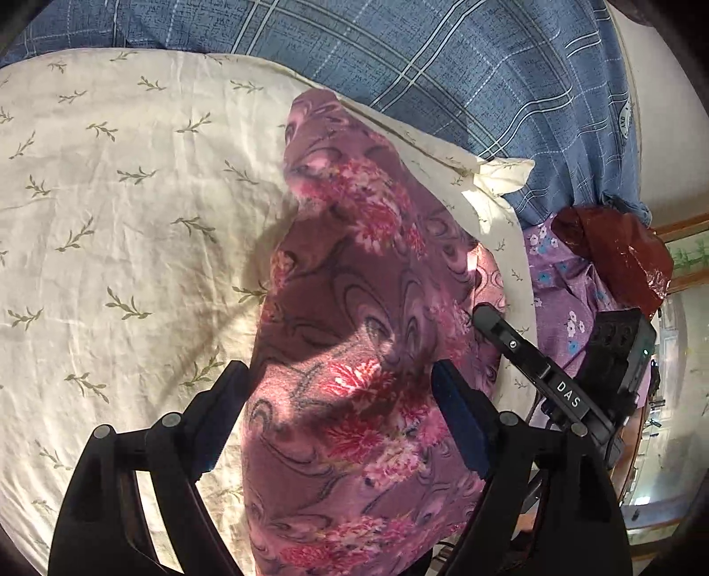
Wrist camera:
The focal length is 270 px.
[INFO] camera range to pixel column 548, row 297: 361 mm
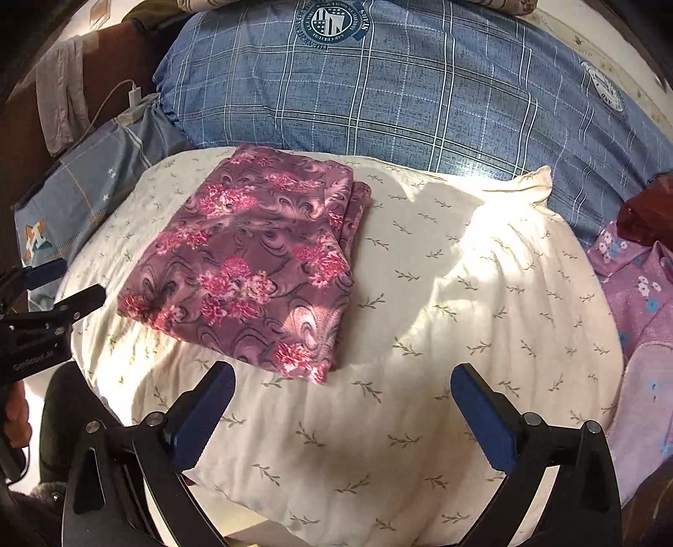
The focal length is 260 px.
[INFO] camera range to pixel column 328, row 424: 167 mm
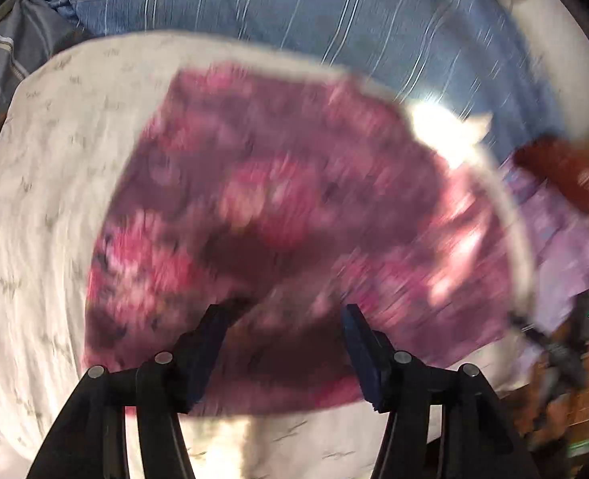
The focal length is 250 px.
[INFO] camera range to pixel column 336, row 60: 294 mm
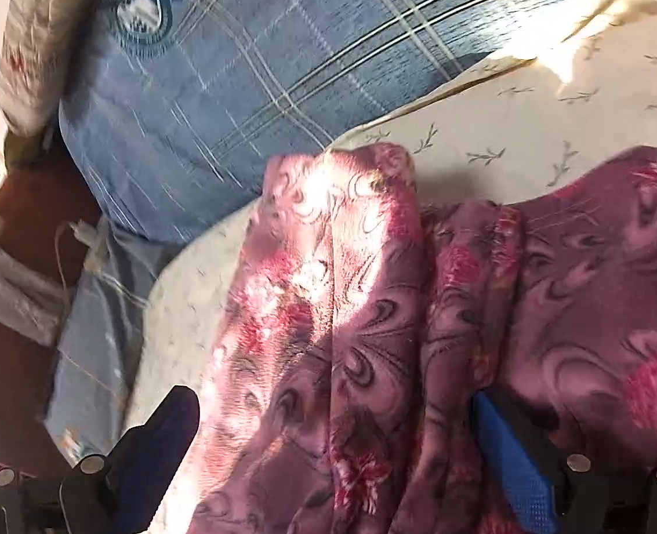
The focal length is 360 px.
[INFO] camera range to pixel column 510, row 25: 183 mm
